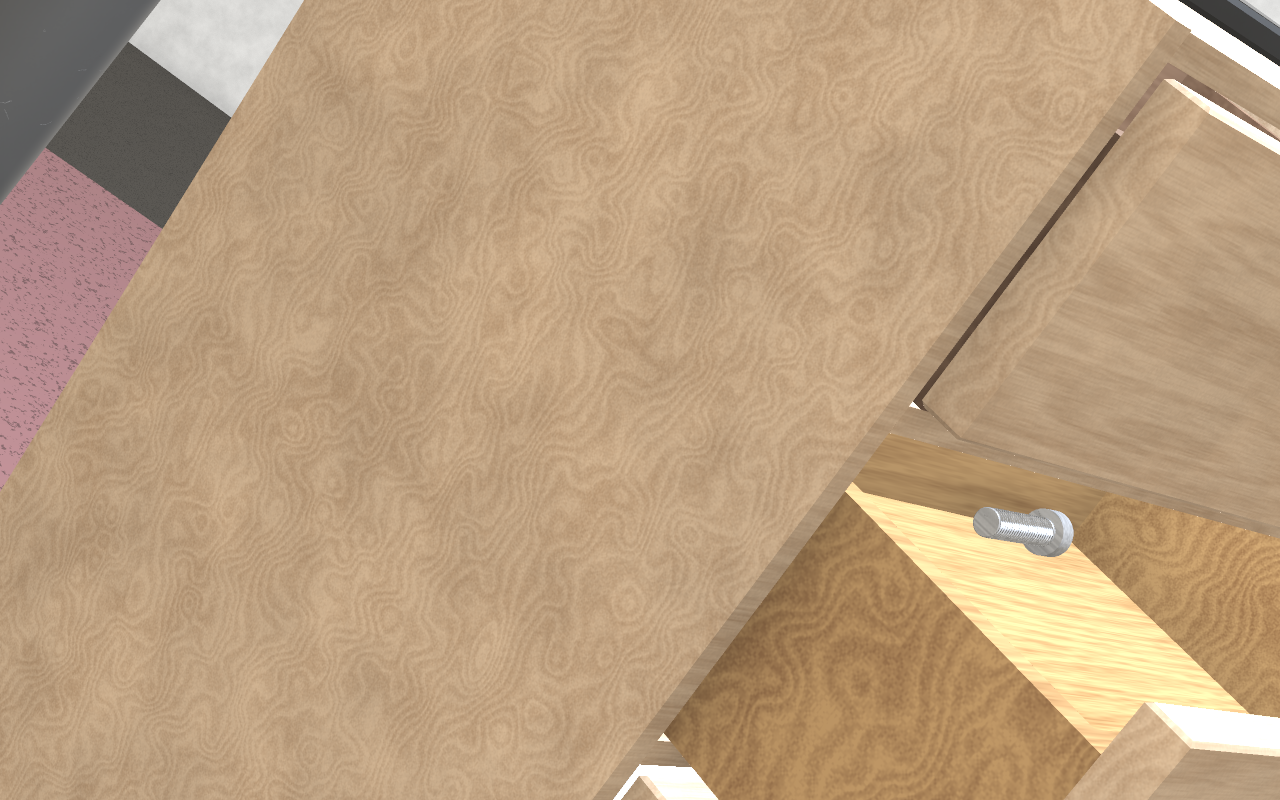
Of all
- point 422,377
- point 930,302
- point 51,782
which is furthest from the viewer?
point 51,782

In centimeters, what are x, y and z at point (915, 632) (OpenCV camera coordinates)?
(5.3, 4.5, 45.3)

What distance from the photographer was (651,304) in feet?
1.61

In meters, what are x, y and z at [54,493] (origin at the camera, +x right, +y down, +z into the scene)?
(-0.152, 0.024, 0.605)

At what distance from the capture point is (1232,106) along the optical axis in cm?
80.0

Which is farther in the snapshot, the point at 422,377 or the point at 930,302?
the point at 422,377

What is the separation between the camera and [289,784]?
53.6 centimetres

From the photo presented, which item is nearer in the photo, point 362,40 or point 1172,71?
point 362,40

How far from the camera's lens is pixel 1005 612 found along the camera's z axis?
2.279ft

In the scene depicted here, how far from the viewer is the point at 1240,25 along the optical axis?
1.934 feet

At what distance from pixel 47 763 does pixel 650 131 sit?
23.1 cm

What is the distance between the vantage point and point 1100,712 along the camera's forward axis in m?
0.67

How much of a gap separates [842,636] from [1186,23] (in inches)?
5.47

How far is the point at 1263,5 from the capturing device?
4040 mm

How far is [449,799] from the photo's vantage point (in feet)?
1.66

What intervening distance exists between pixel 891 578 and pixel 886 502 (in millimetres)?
260

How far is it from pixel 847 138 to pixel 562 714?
5.24 inches

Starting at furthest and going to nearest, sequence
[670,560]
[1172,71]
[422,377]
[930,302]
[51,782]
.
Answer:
[1172,71], [51,782], [422,377], [670,560], [930,302]

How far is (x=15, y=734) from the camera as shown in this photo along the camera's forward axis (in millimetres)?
600

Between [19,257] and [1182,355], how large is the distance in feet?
2.75

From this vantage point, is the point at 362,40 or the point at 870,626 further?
the point at 362,40

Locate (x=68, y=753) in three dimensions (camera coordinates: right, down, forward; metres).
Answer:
(-0.143, 0.089, 0.586)

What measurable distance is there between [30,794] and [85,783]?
22mm
